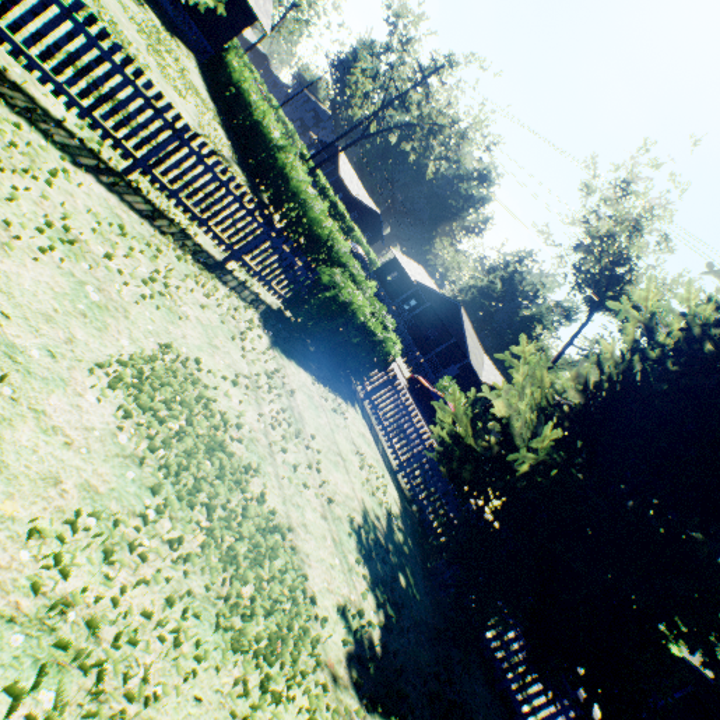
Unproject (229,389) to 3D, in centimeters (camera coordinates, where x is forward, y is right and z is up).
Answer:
(656, -184, -39)

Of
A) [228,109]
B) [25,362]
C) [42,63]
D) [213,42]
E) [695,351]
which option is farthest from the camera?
[213,42]

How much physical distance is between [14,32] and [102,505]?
6282 millimetres

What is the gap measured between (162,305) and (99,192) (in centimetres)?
196

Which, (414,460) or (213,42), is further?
(213,42)

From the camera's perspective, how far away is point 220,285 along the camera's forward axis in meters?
8.53

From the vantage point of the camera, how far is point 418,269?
56343 millimetres

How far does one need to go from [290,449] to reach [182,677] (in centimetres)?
387

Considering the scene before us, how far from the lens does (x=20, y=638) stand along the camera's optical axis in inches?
105

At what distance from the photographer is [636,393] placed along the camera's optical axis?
8.36m

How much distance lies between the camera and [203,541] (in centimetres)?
435

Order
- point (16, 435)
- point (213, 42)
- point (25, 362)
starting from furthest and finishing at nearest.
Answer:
1. point (213, 42)
2. point (25, 362)
3. point (16, 435)

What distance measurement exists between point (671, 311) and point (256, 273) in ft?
29.3

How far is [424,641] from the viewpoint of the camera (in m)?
7.69

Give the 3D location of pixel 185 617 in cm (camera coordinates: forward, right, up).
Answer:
(373, -135, -199)

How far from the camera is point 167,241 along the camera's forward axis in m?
7.51

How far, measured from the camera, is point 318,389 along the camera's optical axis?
10.3m

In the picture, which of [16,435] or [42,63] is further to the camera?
[42,63]

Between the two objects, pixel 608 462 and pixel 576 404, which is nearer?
pixel 608 462

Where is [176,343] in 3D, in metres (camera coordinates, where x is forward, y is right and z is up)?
(5.96, -2.37, 0.24)

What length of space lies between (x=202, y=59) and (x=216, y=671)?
1302 inches

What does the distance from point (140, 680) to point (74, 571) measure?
835 mm

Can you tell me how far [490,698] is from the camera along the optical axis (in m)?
8.95
